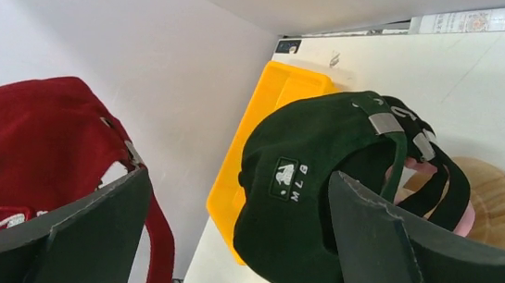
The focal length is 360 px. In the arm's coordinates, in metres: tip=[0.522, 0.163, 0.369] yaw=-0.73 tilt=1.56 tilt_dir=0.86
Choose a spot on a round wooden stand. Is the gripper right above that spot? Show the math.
Round wooden stand: pixel (504, 206)
Spot straight below the gripper: right of the image
Offset right in the image ≈ -0.012 m
Offset up in the image ≈ 0.086 m
Image right, in the arm's axes = (cos(yaw), sin(yaw)) = (cos(-0.73), sin(-0.73)) = (0.745, -0.667)
Image up, in the arm's axes = (-sin(yaw), cos(yaw)) = (0.667, 0.745)
Move = offset right · image right + offset up · image up = -0.012 · (0.745, -0.667) + 0.086 · (0.667, 0.745) = (0.048, 0.072) m
Goal = tip + move = (0.522, 0.163) + (0.048, 0.072) = (0.570, 0.235) m
Length of the move = √(0.048² + 0.072²) = 0.087 m
Lined up (within 0.02 m)? 0.087 ≥ 0.02, so no
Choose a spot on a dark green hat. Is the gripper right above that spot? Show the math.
Dark green hat: pixel (314, 197)
Spot straight below the gripper: right of the image
Offset right in the image ≈ -0.054 m
Offset up in the image ≈ 0.045 m
Image right, in the arm's axes = (cos(yaw), sin(yaw)) = (cos(-0.73), sin(-0.73)) = (0.745, -0.667)
Image up, in the arm's axes = (-sin(yaw), cos(yaw)) = (0.667, 0.745)
Move = offset right · image right + offset up · image up = -0.054 · (0.745, -0.667) + 0.045 · (0.667, 0.745) = (-0.010, 0.070) m
Goal = tip + move = (0.522, 0.163) + (-0.010, 0.070) = (0.512, 0.233) m
Length of the move = √((-0.010)² + 0.070²) = 0.071 m
Lined up (within 0.02 m)? 0.071 ≥ 0.02, so no
